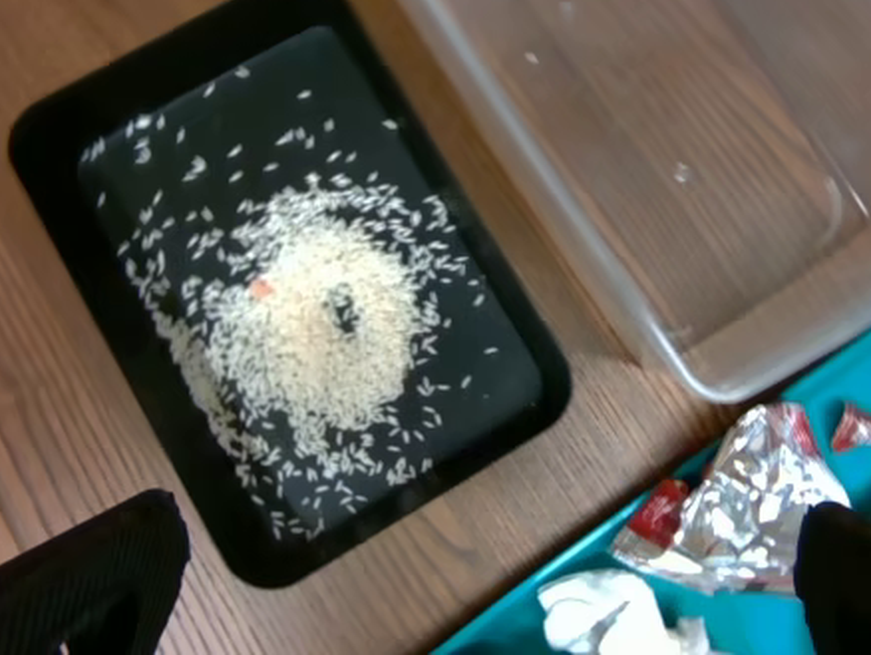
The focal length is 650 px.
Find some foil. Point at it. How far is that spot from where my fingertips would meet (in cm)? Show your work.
Where the fingertips would meet: pixel (486, 527), depth ≈ 9.5 cm
Foil: pixel (710, 536), depth ≈ 30.5 cm
Forward = object depth - fingertip depth = 30.5 - 9.5 = 21.0 cm
Right of the fingertips ≈ 10.4 cm
Down from the fingertips ≈ 7.9 cm
Straight-line distance = √(forward² + right² + down²) = √(21.0² + 10.4² + 7.9²) = 24.7 cm
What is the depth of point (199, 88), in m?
0.363
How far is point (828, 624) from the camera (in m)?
0.088
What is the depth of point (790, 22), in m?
0.351
